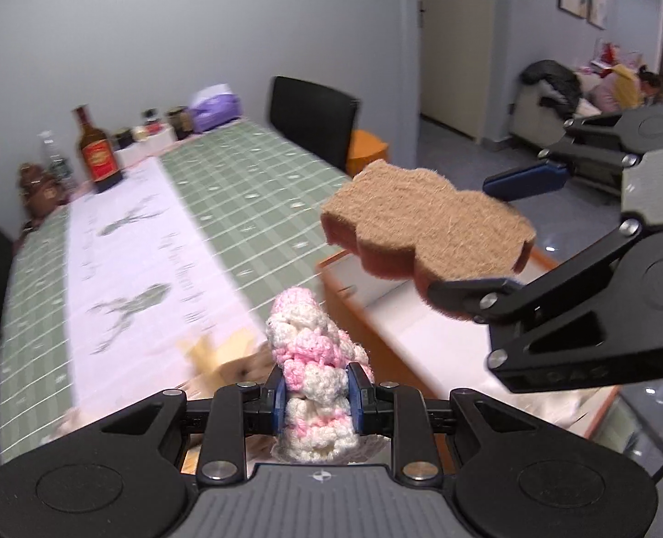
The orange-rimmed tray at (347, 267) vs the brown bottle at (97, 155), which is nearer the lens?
The orange-rimmed tray
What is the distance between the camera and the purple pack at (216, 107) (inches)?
36.4 inches
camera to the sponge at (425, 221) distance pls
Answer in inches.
7.0 inches
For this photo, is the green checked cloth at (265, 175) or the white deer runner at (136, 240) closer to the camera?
The white deer runner
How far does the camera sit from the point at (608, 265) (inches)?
3.4 inches
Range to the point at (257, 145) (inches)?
32.3 inches
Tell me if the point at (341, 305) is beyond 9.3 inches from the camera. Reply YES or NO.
YES
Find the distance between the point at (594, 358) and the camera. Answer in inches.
2.7 inches
